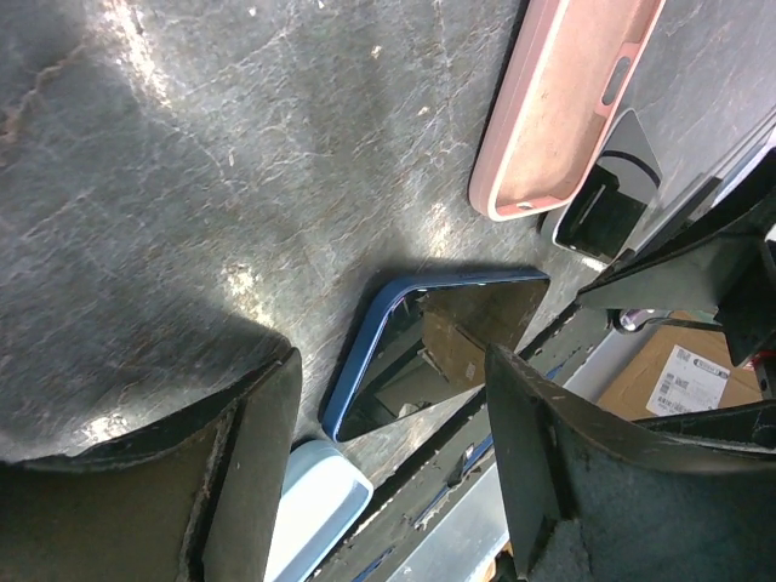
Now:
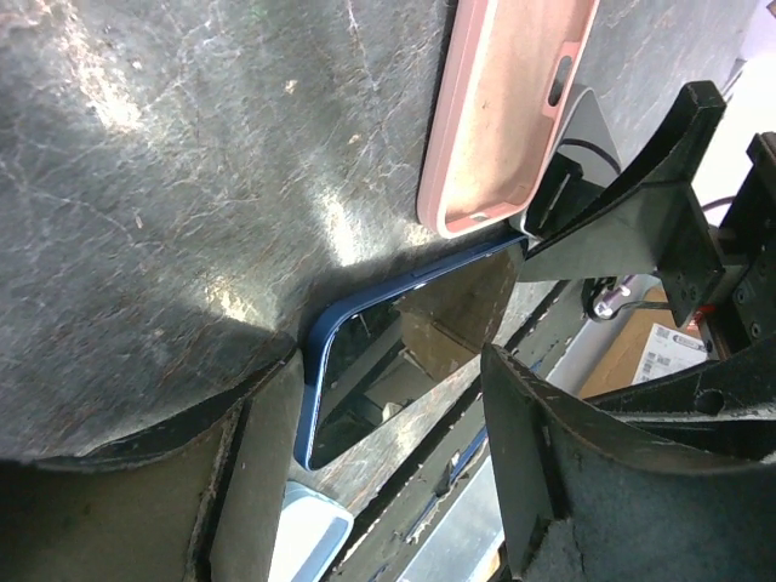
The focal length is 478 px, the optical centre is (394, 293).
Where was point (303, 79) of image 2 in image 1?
[388, 46]
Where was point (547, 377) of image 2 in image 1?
[564, 383]
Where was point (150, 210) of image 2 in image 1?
[242, 150]
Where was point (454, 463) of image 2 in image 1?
[467, 456]
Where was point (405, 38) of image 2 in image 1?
[481, 19]
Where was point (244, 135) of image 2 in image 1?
[330, 91]
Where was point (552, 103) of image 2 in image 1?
[605, 102]
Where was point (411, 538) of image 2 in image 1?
[419, 525]
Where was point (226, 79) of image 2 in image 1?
[323, 36]
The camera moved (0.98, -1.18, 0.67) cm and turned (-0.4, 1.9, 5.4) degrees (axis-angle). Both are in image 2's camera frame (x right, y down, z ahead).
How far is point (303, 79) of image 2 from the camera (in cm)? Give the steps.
Same point in image 1: (388, 46)
Lens distortion: small
Corrected for the turn = (388, 46) rotated by (0.4, -1.9, -5.4) degrees = (349, 44)
Disparity in x = 349 - 303 = 46 px
Pixels from centre = 349 - 394 = -45 px
Depth = (focal length * move right - pixels from centre * move ahead) / disparity = (478 * 0.98 - (-45) * 0.67) / 46 = (468.44 - (-30.15)) / 46 = 498.59 / 46 = 10.8 cm
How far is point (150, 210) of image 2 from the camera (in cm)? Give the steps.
Same point in image 1: (242, 150)
Lens distortion: small
Corrected for the turn = (242, 150) rotated by (0.4, -1.9, -5.4) degrees = (211, 161)
Disparity in x = 211 - 150 = 61 px
Pixels from centre = 211 - 394 = -183 px
Depth = (focal length * move right - pixels from centre * move ahead) / disparity = (478 * 0.98 - (-183) * 0.67) / 61 = (468.44 - (-122.61)) / 61 = 591.05 / 61 = 9.7 cm
